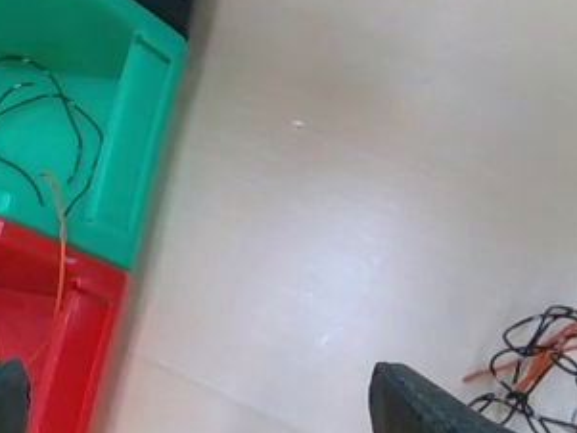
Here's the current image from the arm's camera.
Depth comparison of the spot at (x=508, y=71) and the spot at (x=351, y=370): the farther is the spot at (x=508, y=71).
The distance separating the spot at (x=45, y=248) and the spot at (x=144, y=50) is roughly 4.4 inches.
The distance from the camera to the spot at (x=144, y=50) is 14.1 inches.
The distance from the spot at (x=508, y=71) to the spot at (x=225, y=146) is 5.8 inches.
